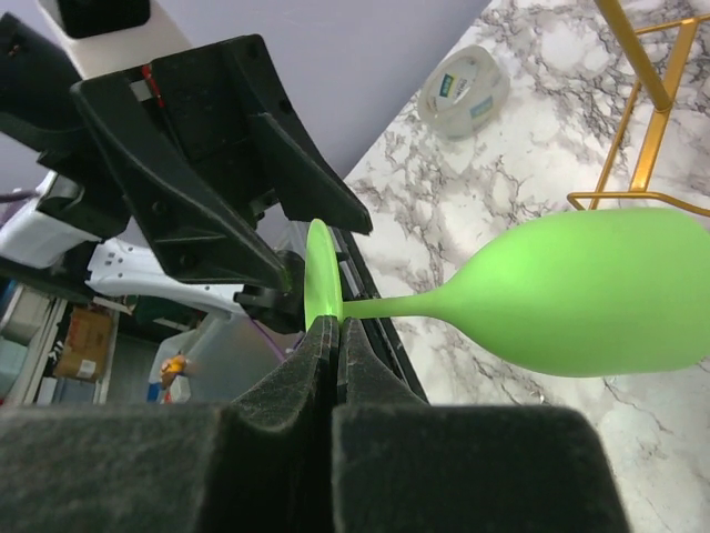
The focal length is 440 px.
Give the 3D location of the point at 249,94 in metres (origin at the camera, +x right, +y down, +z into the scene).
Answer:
(-0.057, -0.091, 0.225)

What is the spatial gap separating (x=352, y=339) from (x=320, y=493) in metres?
0.06

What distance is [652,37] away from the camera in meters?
0.41

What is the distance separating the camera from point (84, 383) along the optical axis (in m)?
2.15

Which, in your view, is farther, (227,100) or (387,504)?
(227,100)

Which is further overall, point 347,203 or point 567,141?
point 567,141

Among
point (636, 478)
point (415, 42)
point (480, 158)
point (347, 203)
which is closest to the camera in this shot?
point (347, 203)

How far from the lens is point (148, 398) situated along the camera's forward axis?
8.225 feet

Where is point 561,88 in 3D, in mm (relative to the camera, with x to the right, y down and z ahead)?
(219, -195, 464)

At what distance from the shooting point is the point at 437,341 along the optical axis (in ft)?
1.51

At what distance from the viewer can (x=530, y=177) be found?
17.77 inches

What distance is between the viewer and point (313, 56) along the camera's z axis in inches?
25.58

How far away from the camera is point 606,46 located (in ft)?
1.45

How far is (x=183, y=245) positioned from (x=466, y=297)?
0.14m

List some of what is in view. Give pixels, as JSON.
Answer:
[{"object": "green wine glass", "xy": [595, 293]}]

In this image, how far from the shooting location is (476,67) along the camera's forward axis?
0.53 meters

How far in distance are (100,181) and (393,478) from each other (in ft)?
1.12

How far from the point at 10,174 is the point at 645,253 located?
0.79 metres
